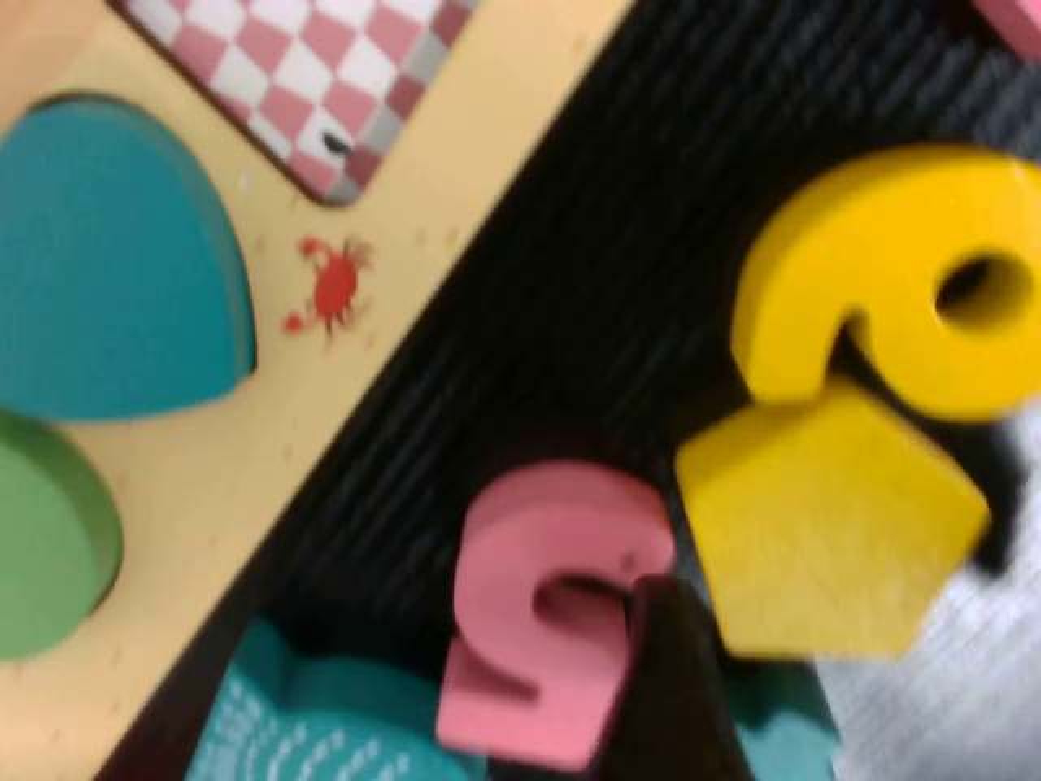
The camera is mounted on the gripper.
The yellow pentagon seen at <830, 529> is approximately 3 cm in width.
Relative to the camera, the board seen at <374, 373> sits at a depth of 12 cm.
The camera is separated from the yellow pentagon seen at <830, 529> by 12 cm.
The range from the camera to the yellow number seen at <887, 292> is 10 cm.
